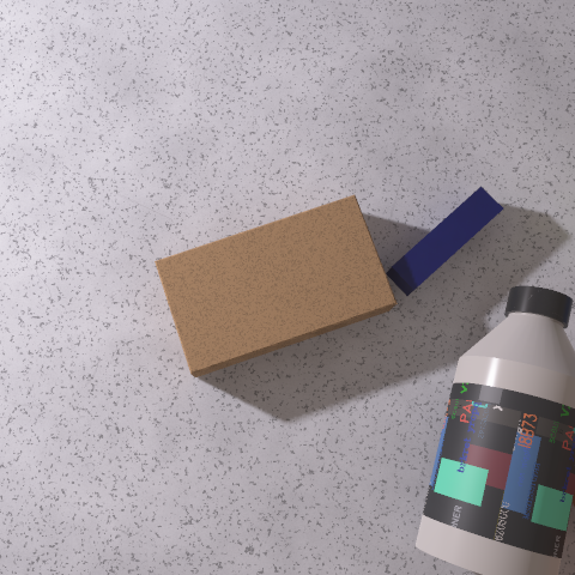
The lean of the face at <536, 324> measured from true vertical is 52°.
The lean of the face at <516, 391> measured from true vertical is 69°.
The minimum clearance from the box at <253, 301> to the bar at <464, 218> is 0.6 centimetres.
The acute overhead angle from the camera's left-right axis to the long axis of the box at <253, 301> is 19°.
